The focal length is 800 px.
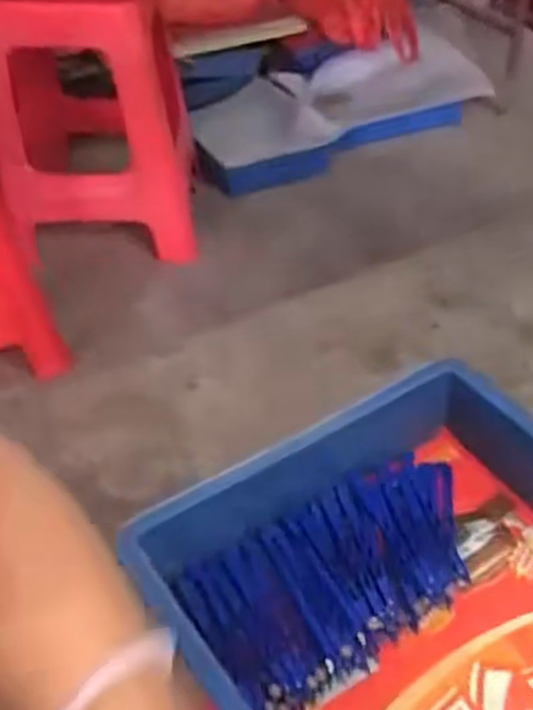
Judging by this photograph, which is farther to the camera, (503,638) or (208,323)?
(208,323)

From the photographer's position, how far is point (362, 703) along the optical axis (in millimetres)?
486

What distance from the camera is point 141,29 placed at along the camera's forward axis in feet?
4.86

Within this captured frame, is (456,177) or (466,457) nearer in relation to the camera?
(466,457)

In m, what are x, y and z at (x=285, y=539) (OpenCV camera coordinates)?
(0.016, 0.133, 0.564)

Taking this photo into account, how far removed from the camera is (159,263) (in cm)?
172.7

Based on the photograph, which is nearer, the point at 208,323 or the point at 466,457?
the point at 466,457

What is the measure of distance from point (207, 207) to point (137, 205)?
1.078 feet

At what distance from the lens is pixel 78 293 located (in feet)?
5.66

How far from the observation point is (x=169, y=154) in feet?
5.38

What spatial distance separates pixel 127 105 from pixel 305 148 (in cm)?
51.3

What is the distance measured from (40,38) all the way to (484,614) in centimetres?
127.1

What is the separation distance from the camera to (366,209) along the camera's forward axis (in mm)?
1807

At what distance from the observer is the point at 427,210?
5.780 ft

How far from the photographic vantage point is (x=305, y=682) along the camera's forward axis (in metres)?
0.48

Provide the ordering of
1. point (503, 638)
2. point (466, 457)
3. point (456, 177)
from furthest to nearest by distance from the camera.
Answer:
point (456, 177)
point (466, 457)
point (503, 638)

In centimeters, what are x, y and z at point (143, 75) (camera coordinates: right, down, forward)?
(-20.9, -50.0, 153.3)

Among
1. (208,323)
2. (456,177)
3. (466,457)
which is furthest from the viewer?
(456,177)

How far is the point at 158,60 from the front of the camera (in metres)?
1.52

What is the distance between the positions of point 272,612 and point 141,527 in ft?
0.37

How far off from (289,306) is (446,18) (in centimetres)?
118.7

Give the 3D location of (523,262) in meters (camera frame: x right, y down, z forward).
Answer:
(0.518, -0.183, 1.553)

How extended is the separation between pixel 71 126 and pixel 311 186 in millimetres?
534
